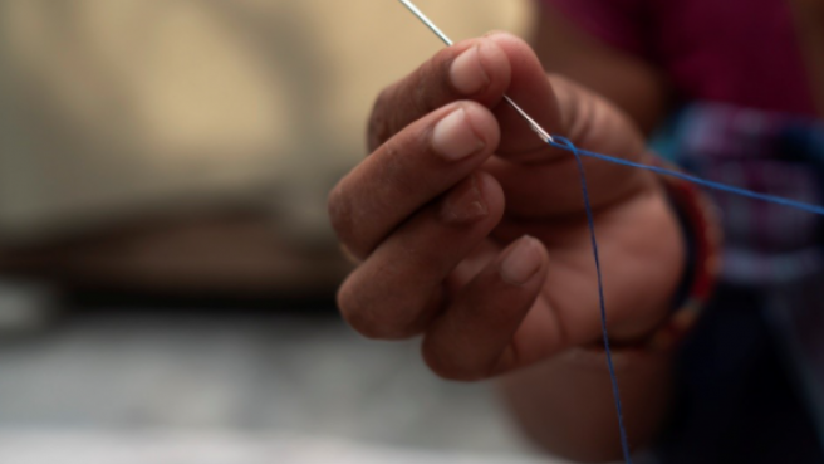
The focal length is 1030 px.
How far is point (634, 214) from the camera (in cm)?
26.3
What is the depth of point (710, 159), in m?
0.338
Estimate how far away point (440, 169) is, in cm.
18.7
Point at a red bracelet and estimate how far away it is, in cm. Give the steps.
Position in the image: (693, 270)
Opposite edges: (661, 351), (701, 193)
Span in pixels = sqrt((701 - 661)**2 + (351 - 193)**2) = 163 px
Real span ~ 4.5 cm
Distance = focal length * real span / span in pixels = 1030 * 4.5 / 163 = 28.4 cm
